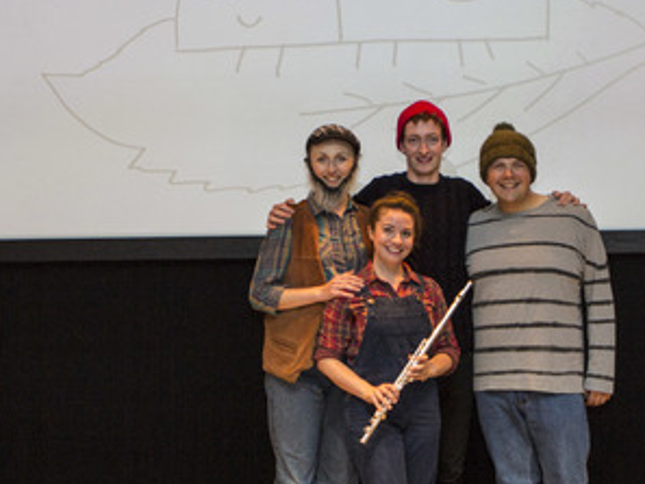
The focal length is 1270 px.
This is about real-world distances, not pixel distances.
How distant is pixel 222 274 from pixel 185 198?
0.88ft

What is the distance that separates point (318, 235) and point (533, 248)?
0.58 m

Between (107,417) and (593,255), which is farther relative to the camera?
(107,417)

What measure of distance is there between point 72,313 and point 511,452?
1.51 metres

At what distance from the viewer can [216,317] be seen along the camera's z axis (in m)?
4.06

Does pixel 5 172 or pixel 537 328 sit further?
pixel 5 172

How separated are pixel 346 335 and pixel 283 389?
0.84 ft

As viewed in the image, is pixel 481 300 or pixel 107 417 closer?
pixel 481 300

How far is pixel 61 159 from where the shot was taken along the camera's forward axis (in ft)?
13.4

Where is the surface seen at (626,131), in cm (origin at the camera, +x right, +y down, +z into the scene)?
(94, -34, 392)

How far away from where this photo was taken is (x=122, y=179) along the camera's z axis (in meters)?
4.05

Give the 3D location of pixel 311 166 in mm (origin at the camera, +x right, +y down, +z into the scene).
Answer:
(-29, -205, 3413)

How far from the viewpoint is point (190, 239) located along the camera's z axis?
4.01 m

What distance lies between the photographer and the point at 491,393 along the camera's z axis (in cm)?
348

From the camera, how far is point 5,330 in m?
4.14

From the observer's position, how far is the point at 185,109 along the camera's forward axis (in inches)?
159

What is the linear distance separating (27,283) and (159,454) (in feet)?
2.32

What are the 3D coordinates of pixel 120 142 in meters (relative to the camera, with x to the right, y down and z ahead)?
(-0.65, -0.32, 4.05)

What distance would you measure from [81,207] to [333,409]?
1.16 meters

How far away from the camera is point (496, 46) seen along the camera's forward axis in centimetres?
395

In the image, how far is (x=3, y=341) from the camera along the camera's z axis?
13.6ft
